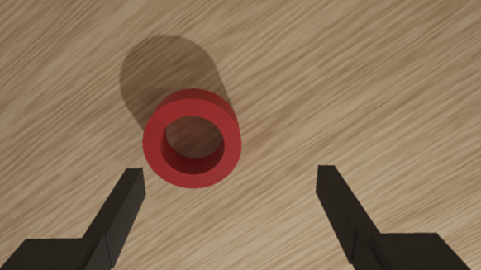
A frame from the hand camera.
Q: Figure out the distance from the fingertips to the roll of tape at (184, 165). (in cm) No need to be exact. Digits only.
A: 6
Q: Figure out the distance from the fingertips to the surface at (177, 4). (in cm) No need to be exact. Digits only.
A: 9
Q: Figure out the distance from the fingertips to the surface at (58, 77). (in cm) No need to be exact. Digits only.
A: 11
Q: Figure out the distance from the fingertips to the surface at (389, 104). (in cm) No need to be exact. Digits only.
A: 11
